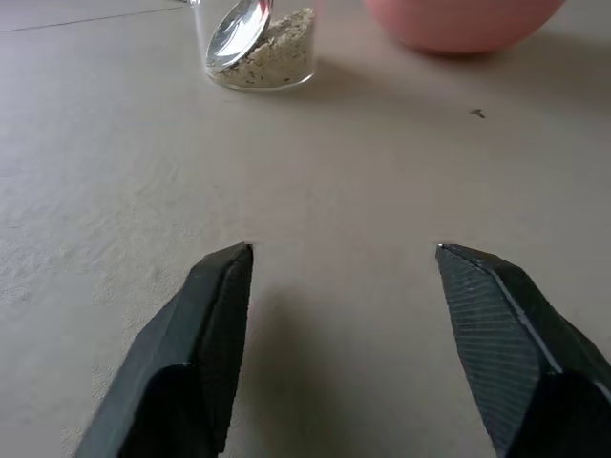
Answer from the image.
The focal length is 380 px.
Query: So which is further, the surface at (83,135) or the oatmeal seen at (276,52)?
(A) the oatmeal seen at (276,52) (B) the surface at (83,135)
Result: (A) the oatmeal seen at (276,52)
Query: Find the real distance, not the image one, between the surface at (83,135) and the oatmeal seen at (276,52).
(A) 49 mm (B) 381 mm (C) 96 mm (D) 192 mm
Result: (C) 96 mm
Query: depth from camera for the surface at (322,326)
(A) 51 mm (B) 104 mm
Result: (B) 104 mm
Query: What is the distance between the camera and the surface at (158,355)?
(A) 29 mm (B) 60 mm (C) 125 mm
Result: (B) 60 mm
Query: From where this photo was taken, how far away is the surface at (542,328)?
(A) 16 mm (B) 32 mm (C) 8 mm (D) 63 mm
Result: (D) 63 mm
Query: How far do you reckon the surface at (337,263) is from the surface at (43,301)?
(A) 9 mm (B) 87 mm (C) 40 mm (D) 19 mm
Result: (B) 87 mm
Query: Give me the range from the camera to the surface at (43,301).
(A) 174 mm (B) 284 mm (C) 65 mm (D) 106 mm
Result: (D) 106 mm
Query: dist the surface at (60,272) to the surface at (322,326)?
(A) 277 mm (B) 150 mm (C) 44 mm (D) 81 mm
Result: (D) 81 mm
